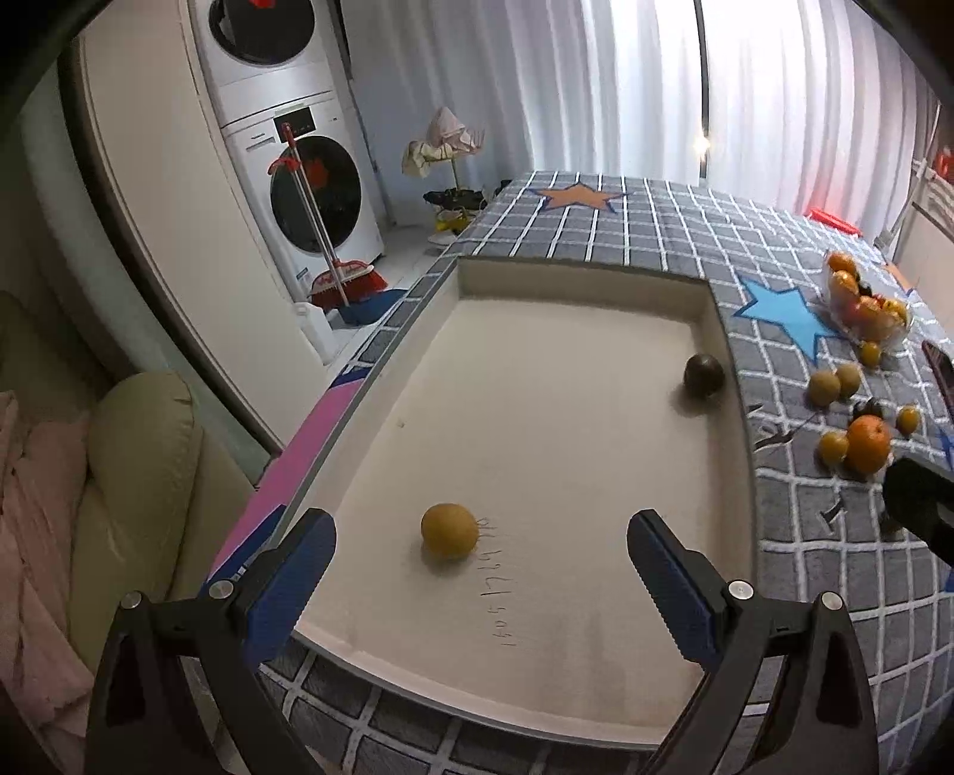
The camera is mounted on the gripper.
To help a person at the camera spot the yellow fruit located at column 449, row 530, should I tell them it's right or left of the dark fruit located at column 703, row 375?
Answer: Left
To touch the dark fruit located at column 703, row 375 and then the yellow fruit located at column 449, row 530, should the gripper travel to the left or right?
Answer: Left
